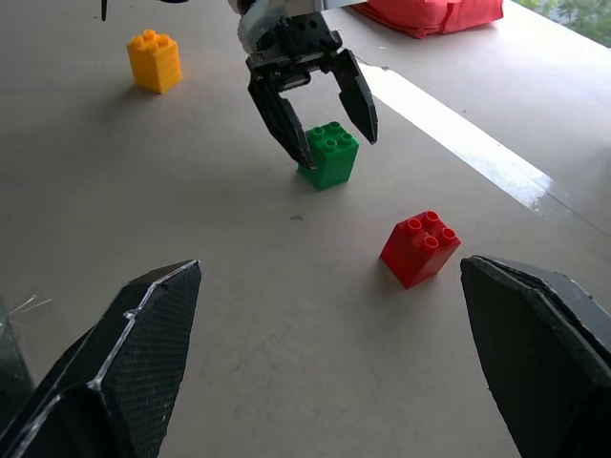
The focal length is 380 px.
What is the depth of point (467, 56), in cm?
47.1
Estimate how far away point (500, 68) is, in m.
0.463
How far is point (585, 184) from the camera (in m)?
0.336
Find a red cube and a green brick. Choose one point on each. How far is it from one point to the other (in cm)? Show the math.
Red cube: at (421, 243), depth ~ 23.3 cm
Green brick: at (334, 147), depth ~ 27.1 cm
Offset in the image plane ~ 8.5 cm
Depth offset = 27.1 - 23.3 = 3.8 cm
Distance = sqrt(offset in the image plane**2 + depth offset**2) = sqrt(8.5**2 + 3.8**2) = 9.3 cm
